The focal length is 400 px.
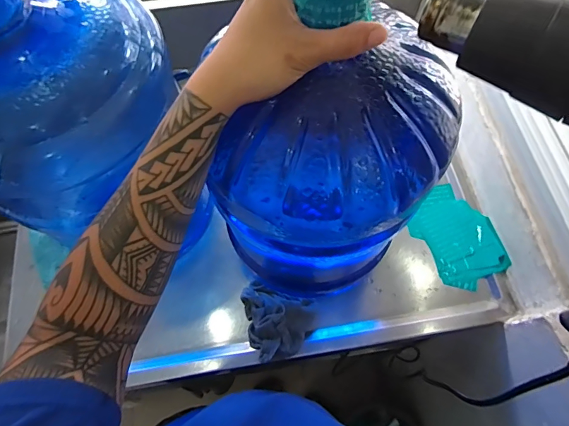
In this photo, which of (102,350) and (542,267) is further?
(542,267)

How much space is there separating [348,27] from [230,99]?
0.305 ft

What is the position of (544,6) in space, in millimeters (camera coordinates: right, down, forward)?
(147, -117, 227)

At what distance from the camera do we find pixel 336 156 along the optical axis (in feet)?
1.04

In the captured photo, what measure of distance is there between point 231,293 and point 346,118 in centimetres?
48.1

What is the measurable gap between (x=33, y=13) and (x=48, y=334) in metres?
0.27

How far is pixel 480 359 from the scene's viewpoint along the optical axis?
687 millimetres

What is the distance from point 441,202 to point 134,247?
55.6cm

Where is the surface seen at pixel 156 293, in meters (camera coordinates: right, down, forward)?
(-0.105, 0.066, 0.329)

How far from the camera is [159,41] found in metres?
0.41

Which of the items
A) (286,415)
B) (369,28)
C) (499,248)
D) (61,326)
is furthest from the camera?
(499,248)

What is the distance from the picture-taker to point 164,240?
31.1 centimetres

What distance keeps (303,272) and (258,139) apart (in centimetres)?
30.1

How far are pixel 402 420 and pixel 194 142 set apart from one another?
1.06 metres

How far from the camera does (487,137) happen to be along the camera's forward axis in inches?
24.67

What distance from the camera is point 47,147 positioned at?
365mm

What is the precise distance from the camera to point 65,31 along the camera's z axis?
353 millimetres

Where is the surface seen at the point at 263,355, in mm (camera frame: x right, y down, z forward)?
(-30, 206, 580)

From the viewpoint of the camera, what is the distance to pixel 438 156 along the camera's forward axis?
0.34 metres

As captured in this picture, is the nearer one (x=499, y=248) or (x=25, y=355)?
(x=25, y=355)

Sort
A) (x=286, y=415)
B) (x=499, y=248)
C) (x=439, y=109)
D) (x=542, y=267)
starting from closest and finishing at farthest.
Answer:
(x=439, y=109) < (x=286, y=415) < (x=542, y=267) < (x=499, y=248)

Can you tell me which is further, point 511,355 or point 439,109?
point 511,355

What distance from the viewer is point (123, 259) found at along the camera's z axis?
0.30 m
